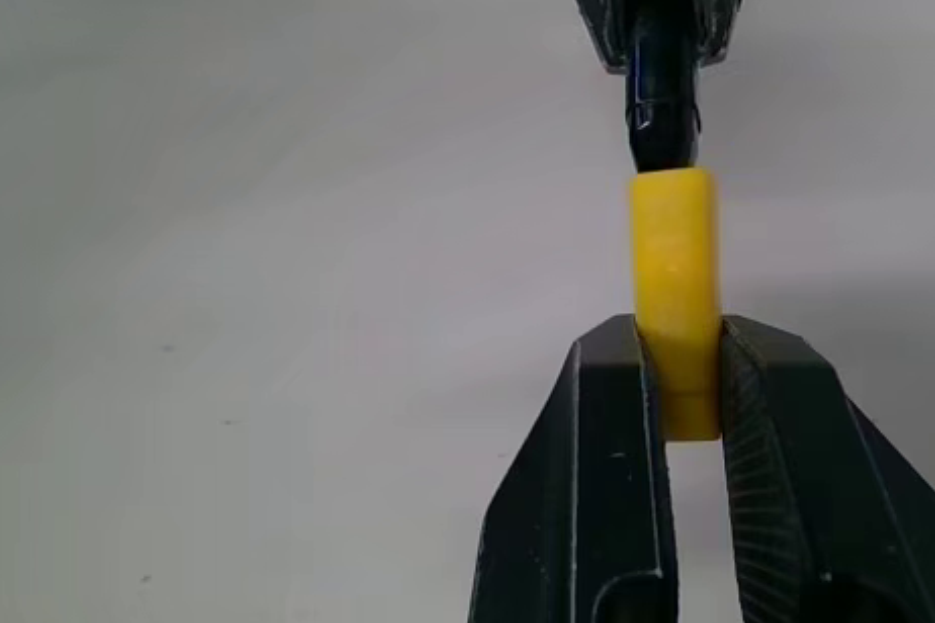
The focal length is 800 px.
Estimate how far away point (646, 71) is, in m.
0.11
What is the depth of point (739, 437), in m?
0.08
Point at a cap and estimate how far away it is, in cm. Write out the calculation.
Pixel: (672, 274)
Opposite edges: (671, 171), (683, 440)
Size in the image = sqrt((683 - 671)**2 + (440 - 171)**2) = 269 px
Physical size ~ 3.2 cm
Depth = focal length * physical size / size in the image = 800 * 3.2 / 269 = 9.5 cm
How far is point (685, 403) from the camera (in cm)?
9.4
